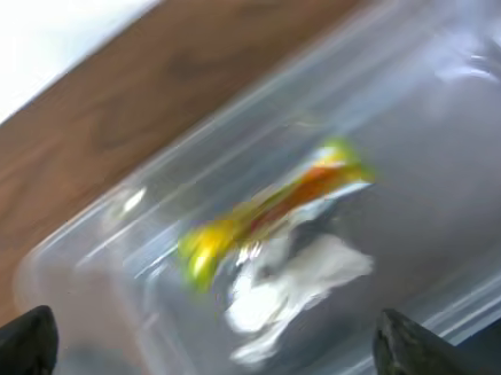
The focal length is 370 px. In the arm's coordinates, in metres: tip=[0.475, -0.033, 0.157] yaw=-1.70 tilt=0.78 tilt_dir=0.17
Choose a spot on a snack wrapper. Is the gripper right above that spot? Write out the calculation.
Snack wrapper: at (272, 218)
Going straight down, the gripper lands at: (279, 330)
Error right in the picture ≈ 0.000 m
Error up in the picture ≈ 0.069 m
Picture right, in the arm's axes = (cos(yaw), sin(yaw)) = (cos(-1.70), sin(-1.70)) = (-0.129, -0.992)
Picture up, in the arm's axes = (-sin(yaw), cos(yaw)) = (0.992, -0.129)
Move = error right * picture right + error up * picture up = 0.000 * (-0.129, -0.992) + 0.069 * (0.992, -0.129) = (0.068, -0.009) m
Target = tip + move = (0.475, -0.033) + (0.068, -0.009) = (0.543, -0.042) m
Distance to move = sqrt(0.068^2 + (-0.009)^2) = 0.069 m
Lined up (within 0.02 m)? 0.069 >= 0.02, so no
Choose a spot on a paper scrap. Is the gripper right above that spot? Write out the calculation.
Paper scrap: at (295, 288)
Going straight down, the gripper lands at: (279, 330)
Error right in the picture ≈ 0.012 m
Error up in the picture ≈ 0.025 m
Picture right, in the arm's axes = (cos(yaw), sin(yaw)) = (cos(-1.70), sin(-1.70)) = (-0.129, -0.992)
Picture up, in the arm's axes = (-sin(yaw), cos(yaw)) = (0.992, -0.129)
Move = error right * picture right + error up * picture up = 0.012 * (-0.129, -0.992) + 0.025 * (0.992, -0.129) = (0.023, -0.015) m
Target = tip + move = (0.475, -0.033) + (0.023, -0.015) = (0.498, -0.048) m
Distance to move = sqrt(0.023^2 + (-0.015)^2) = 0.027 m
Lined up (within 0.02 m)? 0.027 >= 0.02, so no
